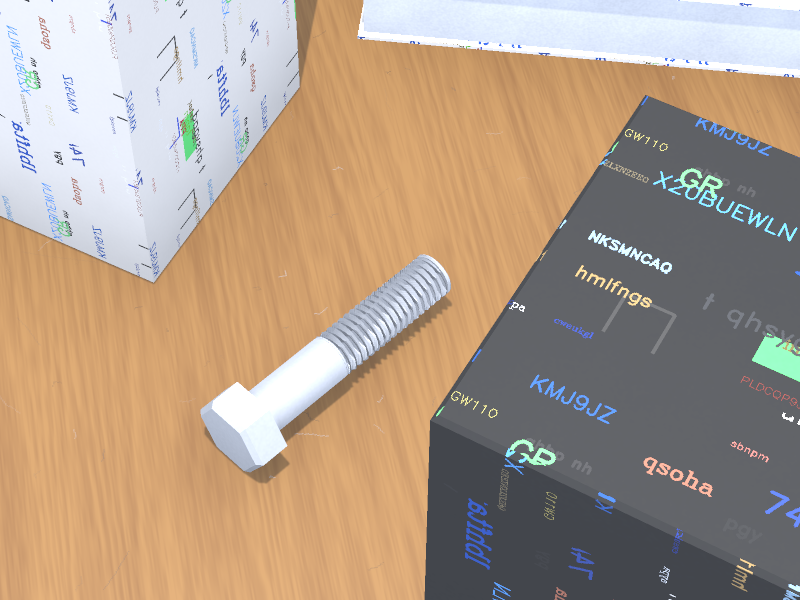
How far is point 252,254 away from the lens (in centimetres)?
49.5

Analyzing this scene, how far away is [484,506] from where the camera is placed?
26.6 cm

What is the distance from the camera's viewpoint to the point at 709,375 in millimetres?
260

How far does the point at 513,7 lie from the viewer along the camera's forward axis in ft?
1.72

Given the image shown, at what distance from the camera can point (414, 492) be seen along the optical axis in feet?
1.49

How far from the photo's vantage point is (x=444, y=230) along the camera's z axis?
0.50m

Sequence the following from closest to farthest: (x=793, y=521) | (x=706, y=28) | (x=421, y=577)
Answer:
(x=793, y=521) < (x=421, y=577) < (x=706, y=28)

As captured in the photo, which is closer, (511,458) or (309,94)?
(511,458)

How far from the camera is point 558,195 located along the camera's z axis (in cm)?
50.7

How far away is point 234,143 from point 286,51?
0.03m

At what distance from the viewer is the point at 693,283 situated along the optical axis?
0.883ft

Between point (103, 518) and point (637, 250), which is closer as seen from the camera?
point (637, 250)

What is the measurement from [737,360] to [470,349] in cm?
21.8

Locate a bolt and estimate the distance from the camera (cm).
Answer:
(319,366), 45.7 cm

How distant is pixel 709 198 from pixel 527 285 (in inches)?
1.21

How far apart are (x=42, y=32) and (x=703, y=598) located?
0.23m

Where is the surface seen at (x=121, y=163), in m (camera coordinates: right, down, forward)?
(-0.065, -0.032, 0.454)

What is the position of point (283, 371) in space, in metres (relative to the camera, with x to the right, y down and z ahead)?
(-0.027, 0.017, 0.456)
